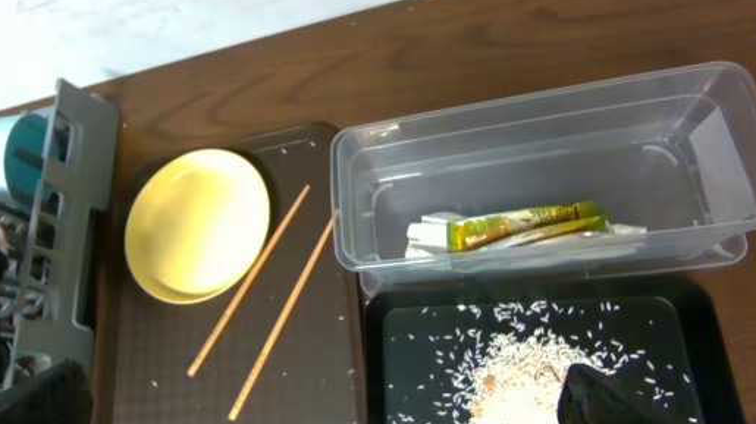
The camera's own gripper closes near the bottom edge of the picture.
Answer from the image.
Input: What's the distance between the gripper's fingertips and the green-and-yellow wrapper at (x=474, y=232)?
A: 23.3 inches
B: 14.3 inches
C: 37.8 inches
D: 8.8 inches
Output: B
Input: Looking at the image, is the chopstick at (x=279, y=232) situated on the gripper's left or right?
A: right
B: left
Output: B
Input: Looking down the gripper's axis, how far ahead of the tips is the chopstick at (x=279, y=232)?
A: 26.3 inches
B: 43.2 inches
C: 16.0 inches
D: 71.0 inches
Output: C
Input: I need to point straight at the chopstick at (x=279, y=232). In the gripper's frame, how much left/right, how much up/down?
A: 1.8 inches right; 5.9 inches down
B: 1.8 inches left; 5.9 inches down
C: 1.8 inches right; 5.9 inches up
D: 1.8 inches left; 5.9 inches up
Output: B
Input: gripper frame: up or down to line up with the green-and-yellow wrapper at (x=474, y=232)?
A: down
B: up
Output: A
